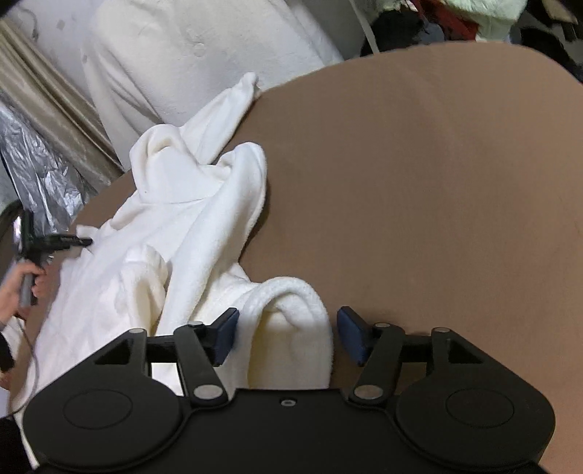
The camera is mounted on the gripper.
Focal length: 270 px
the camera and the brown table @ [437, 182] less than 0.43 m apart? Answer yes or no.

yes

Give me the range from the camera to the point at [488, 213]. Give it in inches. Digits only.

5.7

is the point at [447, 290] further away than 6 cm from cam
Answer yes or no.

yes

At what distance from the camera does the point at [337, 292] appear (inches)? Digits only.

6.7

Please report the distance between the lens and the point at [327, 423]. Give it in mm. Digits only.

47

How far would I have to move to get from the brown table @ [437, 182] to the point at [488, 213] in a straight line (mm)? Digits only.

47

